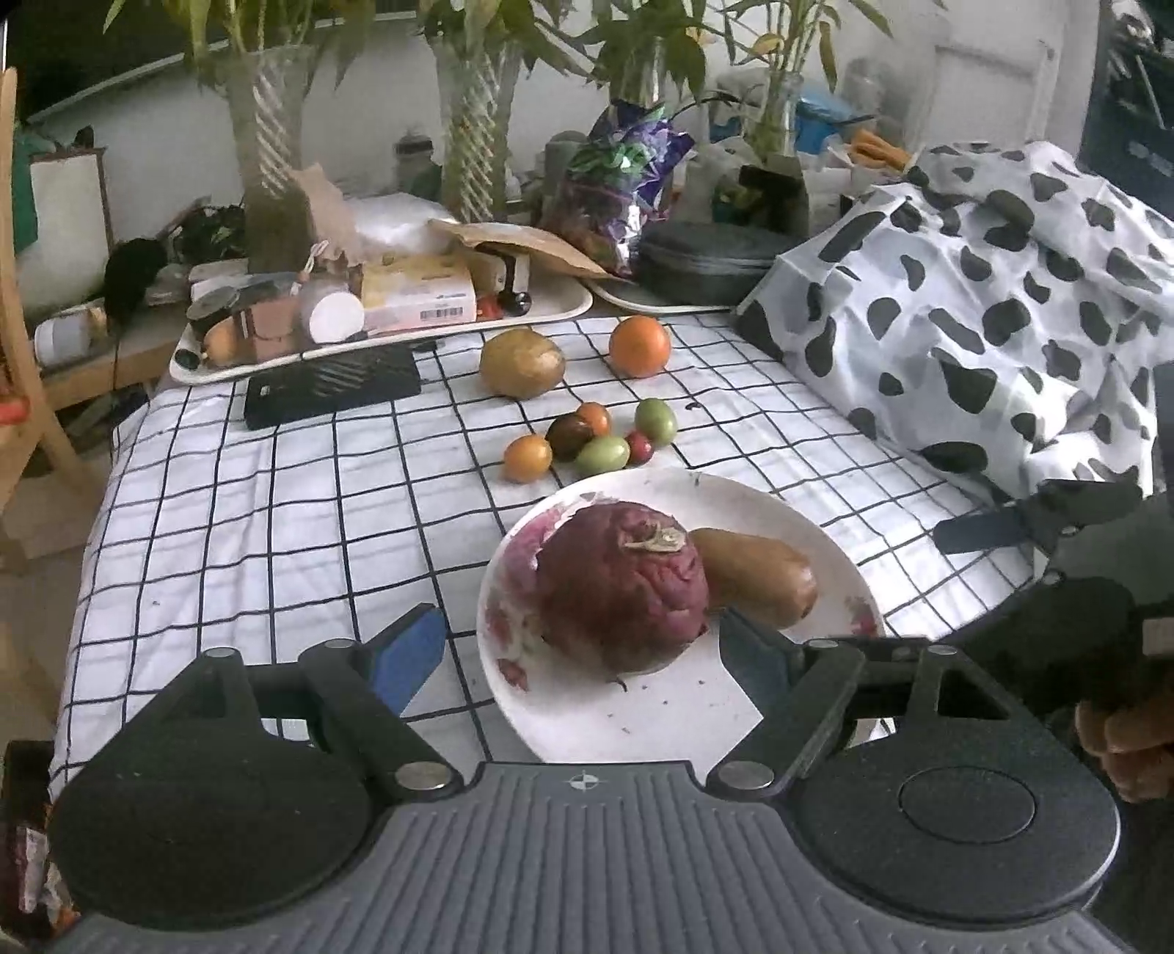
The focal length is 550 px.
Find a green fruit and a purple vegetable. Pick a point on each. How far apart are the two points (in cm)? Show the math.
Green fruit: at (654, 415), depth ≈ 38.0 cm
Purple vegetable: at (621, 577), depth ≈ 20.9 cm
Offset across the image ≈ 9.2 cm
Depth offset = 38.0 − 20.9 = 17.1 cm
Distance = √(offset across the image² + depth offset²) = √(9.2² + 17.1²) = 19.4 cm
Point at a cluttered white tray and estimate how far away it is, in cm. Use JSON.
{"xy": [560, 296], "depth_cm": 55.3}
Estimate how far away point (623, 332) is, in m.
0.436
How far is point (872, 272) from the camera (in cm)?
48.7
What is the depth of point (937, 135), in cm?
90.0
